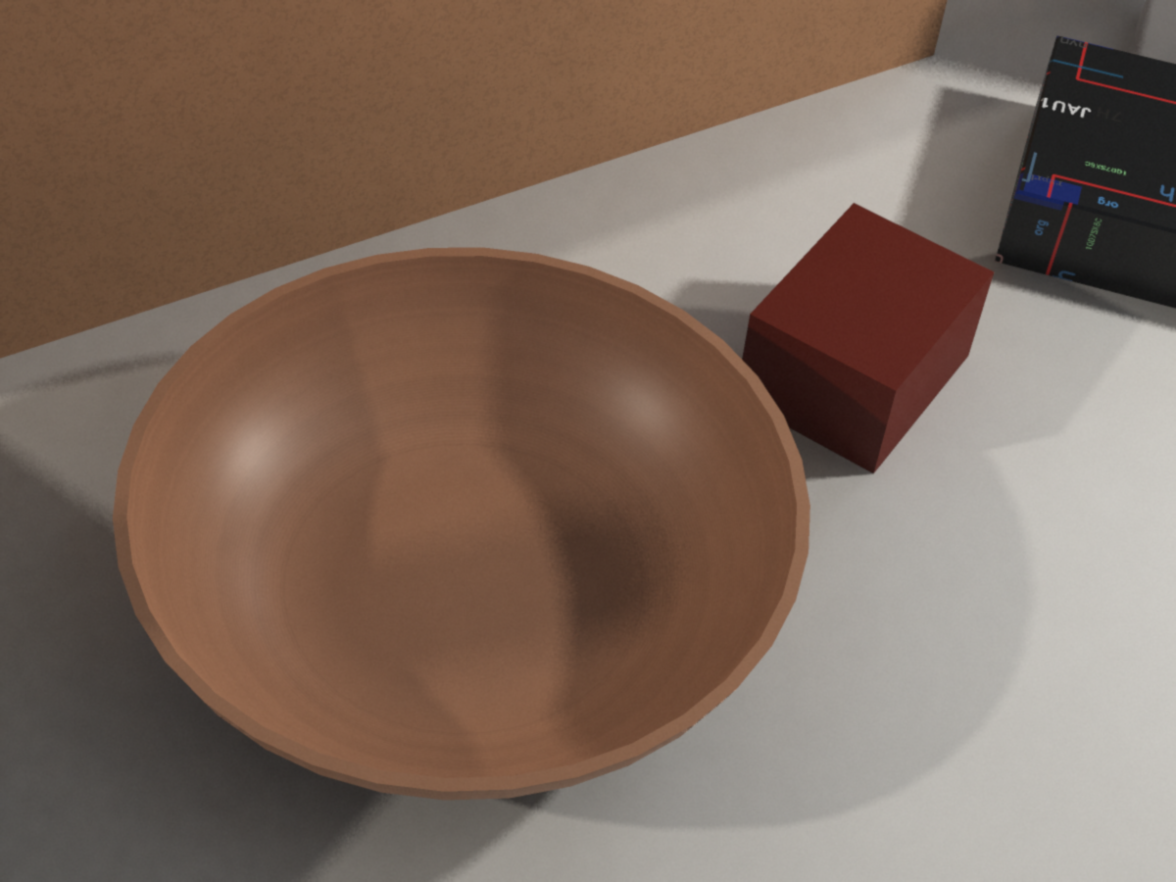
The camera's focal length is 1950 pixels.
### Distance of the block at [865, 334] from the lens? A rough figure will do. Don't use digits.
nineteen inches

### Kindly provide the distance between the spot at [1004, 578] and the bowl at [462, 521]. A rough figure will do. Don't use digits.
five inches

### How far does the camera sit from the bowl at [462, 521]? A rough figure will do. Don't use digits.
eighteen inches

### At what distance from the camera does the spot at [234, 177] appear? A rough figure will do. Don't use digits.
twenty inches

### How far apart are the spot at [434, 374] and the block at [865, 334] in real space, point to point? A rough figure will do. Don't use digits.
four inches

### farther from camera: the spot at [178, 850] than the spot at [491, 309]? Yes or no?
no

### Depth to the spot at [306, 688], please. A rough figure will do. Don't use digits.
seventeen inches

